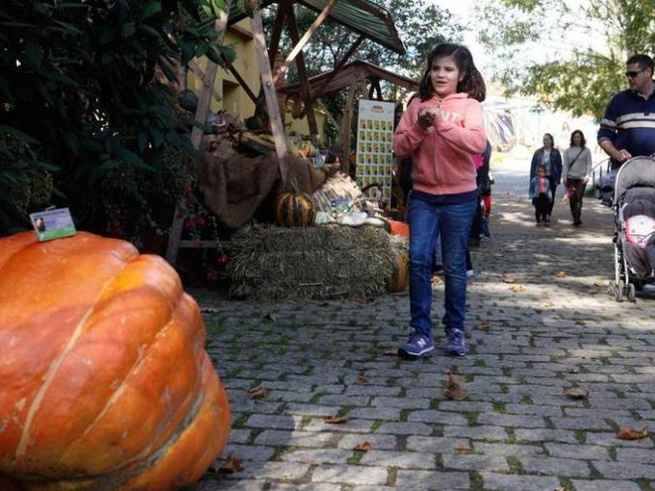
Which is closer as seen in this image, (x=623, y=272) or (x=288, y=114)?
(x=623, y=272)

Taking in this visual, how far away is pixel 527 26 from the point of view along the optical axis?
29.1 metres

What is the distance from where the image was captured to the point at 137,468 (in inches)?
112

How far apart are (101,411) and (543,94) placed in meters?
25.8

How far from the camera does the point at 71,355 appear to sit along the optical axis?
2.70 metres

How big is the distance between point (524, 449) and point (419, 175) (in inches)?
90.1

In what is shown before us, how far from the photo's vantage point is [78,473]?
107 inches

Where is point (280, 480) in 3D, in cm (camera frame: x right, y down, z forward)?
(-18, 90, 330)

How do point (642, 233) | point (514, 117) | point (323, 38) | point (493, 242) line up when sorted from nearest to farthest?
1. point (642, 233)
2. point (493, 242)
3. point (323, 38)
4. point (514, 117)

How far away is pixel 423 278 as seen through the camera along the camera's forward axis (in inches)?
219

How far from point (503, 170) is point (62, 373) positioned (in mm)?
48320

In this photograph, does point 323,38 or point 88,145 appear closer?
point 88,145

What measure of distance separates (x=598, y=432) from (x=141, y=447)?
2.19 meters

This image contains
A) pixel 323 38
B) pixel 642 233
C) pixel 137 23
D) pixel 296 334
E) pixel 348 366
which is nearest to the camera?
pixel 137 23

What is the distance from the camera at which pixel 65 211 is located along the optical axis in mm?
3258

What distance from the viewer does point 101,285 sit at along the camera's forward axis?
2.93 meters

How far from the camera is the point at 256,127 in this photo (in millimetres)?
10259

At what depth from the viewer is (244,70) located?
16.6 m

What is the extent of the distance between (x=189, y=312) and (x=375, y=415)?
1423 millimetres

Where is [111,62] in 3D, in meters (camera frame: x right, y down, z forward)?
(-1.09, -0.92, 4.30)

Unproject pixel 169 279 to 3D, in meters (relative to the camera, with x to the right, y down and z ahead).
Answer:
(-0.59, 0.12, 3.17)

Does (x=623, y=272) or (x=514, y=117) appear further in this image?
(x=514, y=117)

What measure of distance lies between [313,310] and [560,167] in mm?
11348
